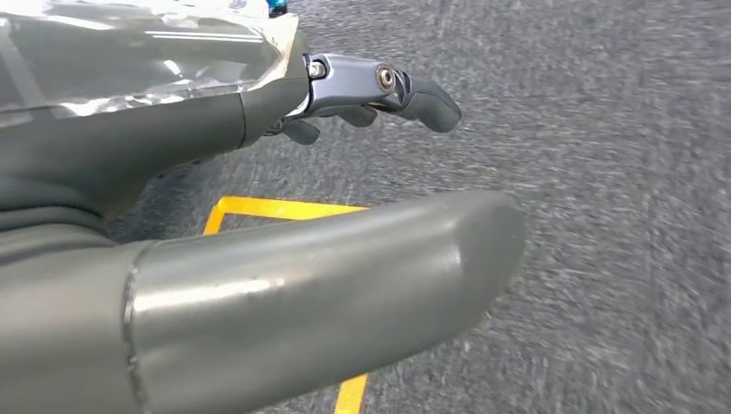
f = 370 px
Measure point (x=678, y=260) to the carpet located at (x=621, y=172), straight line. A rough figure will do. Say it as you would aloud. Write skip for anything that's not in the picture.
Answer:
ten centimetres
